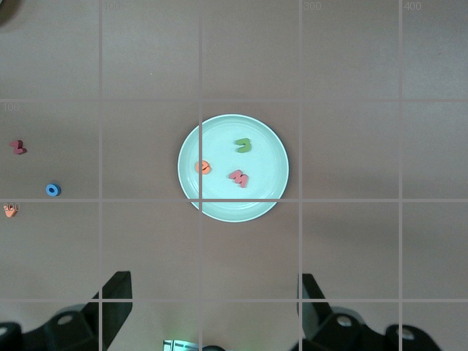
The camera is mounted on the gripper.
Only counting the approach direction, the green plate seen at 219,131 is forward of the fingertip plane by 0.36m.
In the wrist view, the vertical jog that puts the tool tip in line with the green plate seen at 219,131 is 0.10m up.
